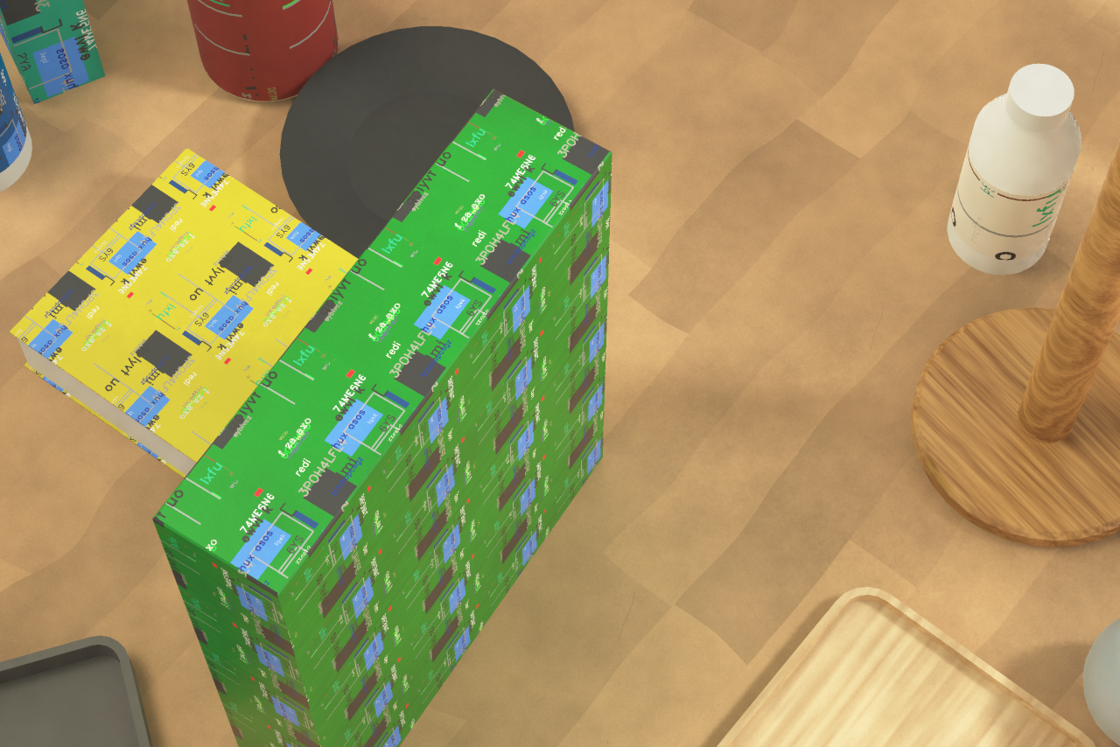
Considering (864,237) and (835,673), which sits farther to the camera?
(864,237)

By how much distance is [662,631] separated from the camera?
3.591 ft

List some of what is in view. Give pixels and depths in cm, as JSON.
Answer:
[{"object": "box", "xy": [406, 445], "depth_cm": 85.5}]

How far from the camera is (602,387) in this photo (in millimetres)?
1067

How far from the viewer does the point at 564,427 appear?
1044 millimetres

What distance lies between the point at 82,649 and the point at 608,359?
0.293 m

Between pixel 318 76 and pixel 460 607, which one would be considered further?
pixel 318 76

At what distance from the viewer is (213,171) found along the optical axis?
3.852 feet

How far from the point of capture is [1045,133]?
1.093 meters

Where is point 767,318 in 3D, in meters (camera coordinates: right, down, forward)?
(0.105, -0.028, 1.174)

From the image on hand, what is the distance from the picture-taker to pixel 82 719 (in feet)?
3.515

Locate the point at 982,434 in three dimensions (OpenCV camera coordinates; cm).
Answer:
(20.4, 2.9, 112.7)

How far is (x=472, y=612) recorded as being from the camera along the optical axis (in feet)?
3.487

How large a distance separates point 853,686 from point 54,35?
52.2cm

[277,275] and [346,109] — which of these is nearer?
[277,275]

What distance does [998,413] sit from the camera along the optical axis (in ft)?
3.715

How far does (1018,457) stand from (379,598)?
357mm

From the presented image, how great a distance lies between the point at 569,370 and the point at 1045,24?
41.0cm
